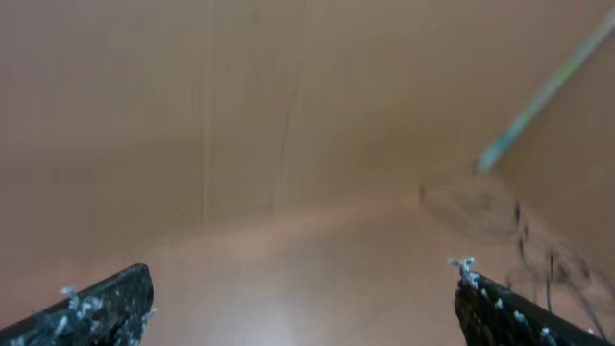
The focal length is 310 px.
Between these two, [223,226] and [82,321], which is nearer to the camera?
[82,321]

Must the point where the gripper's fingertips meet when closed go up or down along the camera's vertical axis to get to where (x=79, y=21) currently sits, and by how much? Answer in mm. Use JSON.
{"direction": "up", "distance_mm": 192}

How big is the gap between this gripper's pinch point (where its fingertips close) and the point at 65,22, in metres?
0.39

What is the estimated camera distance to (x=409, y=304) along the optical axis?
619 millimetres

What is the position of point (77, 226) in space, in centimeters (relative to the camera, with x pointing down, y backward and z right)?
(8.8, -51.5, -38.5)

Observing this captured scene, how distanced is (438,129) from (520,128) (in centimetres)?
34.2

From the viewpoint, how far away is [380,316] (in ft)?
1.94

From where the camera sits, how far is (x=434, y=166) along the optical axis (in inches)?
34.65

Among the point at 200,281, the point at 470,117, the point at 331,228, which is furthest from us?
the point at 470,117

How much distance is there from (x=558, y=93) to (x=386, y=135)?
0.51 m

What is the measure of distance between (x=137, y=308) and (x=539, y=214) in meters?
1.07

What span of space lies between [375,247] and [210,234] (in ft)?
1.17

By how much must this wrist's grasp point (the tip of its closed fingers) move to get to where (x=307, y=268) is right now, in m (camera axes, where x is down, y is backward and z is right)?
(0.157, -0.532, 0.000)

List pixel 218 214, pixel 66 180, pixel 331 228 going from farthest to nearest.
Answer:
pixel 331 228, pixel 218 214, pixel 66 180

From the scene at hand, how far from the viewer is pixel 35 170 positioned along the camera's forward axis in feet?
1.37

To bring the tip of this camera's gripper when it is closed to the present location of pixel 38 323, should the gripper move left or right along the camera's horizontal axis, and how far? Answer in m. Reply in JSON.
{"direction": "left", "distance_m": 0.051}

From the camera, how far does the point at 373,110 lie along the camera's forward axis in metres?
0.61

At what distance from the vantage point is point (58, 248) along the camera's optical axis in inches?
20.93

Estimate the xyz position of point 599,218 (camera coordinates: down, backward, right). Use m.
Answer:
(0.111, -0.762, 0.716)

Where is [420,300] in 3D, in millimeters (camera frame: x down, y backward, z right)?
(257, -629, 226)

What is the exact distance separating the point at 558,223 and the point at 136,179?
1026 millimetres

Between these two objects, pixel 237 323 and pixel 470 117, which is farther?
pixel 470 117

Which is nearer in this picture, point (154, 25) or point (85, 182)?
point (154, 25)

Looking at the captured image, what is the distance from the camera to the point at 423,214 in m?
0.80

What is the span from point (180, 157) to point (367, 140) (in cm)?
37.4

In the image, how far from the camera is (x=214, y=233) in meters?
0.64

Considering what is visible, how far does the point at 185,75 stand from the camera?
409 millimetres
